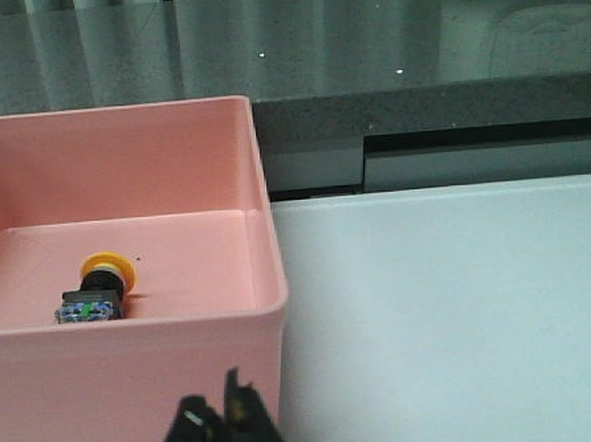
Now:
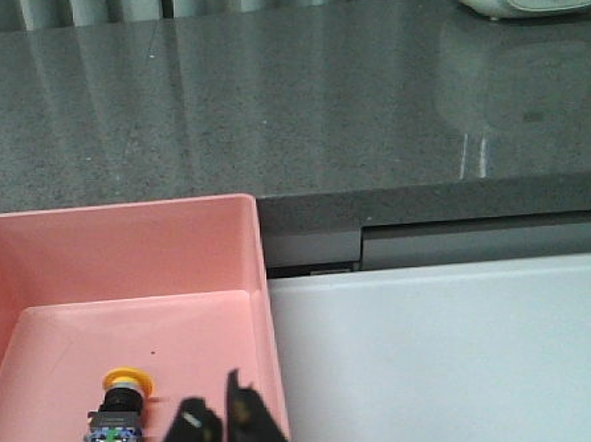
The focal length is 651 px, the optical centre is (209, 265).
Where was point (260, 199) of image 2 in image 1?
[255, 103]
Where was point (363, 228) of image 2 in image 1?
[365, 139]
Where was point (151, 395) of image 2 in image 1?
[134, 290]
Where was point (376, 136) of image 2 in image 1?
[378, 59]
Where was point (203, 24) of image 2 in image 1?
[202, 2]
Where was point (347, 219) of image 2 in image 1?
[348, 127]
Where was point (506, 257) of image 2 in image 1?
[519, 177]
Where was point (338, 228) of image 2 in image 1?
[339, 140]
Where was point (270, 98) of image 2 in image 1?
[268, 42]
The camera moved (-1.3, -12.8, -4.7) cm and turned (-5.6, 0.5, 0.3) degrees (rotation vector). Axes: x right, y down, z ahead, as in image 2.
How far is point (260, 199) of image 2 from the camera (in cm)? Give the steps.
Same point in image 1: (255, 103)
Lens distortion: small
With the camera's turn undone = (255, 103) rotated by (5.6, -0.5, -0.3) degrees = (250, 33)
Parallax in y = 33 - 199 = -166 px
Pixels from centre = 33 - 265 = -232 px
Depth = (focal length · move down - pixels from centre · move ahead) / parallax = (651 · (-12.8) - (-232) · (-4.7)) / (-166) = (-8332.8 - 1090.4) / (-166) = -9423.2 / (-166) = 56.8 cm
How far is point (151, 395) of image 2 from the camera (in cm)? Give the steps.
Same point in image 1: (134, 290)
Lens distortion: small
With the camera's turn undone = (134, 290) rotated by (5.6, -0.5, -0.3) degrees = (128, 227)
Parallax in y = 227 - 395 = -168 px
Pixels from centre = 227 - 265 = -38 px
Depth = (focal length · move down - pixels from centre · move ahead) / parallax = (651 · (-12.8) - (-38) · (-4.7)) / (-168) = (-8332.8 - 178.6) / (-168) = -8511.4 / (-168) = 50.7 cm
